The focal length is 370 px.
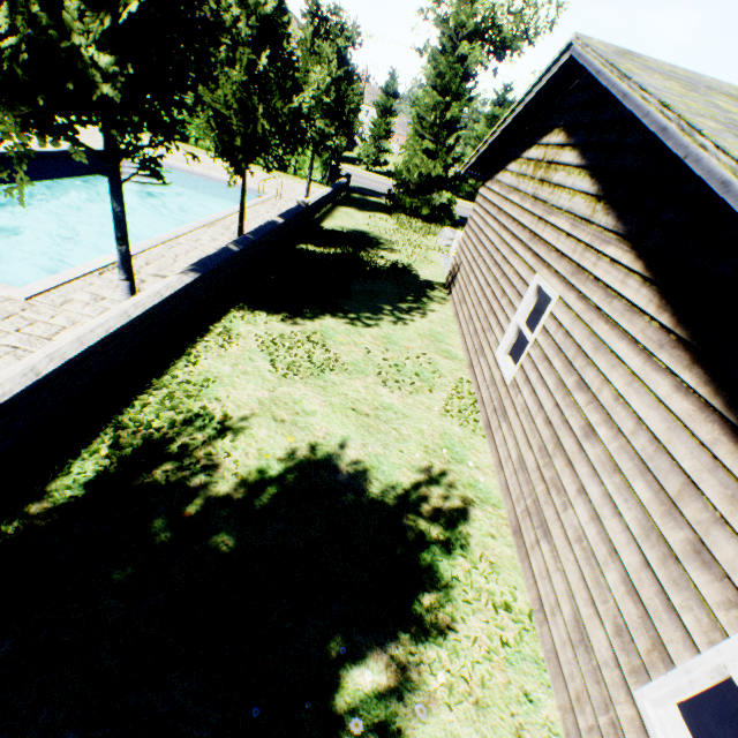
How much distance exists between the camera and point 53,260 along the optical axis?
11.9 meters

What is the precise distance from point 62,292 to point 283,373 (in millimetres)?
4341

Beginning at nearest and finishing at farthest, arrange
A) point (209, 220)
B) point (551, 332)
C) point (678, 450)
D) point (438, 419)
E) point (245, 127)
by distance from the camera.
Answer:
1. point (678, 450)
2. point (551, 332)
3. point (438, 419)
4. point (245, 127)
5. point (209, 220)

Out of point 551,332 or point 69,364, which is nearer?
point 69,364

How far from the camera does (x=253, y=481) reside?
4.46 m

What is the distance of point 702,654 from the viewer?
2295 mm

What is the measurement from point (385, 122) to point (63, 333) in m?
40.2

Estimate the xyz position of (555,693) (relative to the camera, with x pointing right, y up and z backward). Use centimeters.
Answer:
(170, -297, -338)

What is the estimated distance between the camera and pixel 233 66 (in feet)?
29.5

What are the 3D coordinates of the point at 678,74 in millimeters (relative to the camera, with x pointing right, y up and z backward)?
(4333, 4123, -5164)

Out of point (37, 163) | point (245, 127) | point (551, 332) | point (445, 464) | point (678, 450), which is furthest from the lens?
point (37, 163)

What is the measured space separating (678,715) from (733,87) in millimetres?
8218

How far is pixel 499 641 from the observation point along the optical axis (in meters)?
3.66

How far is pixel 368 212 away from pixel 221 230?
10961mm

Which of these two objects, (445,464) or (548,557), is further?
(445,464)

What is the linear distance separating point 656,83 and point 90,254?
15.4m

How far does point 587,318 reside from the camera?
4.39 metres

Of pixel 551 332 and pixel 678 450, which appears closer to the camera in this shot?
pixel 678 450

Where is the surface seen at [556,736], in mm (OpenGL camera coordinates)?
(1598, -3132, -3146)

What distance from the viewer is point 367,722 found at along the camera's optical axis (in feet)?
9.55

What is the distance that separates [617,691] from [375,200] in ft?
86.9

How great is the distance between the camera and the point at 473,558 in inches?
169

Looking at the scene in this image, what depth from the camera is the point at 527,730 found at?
3127 mm
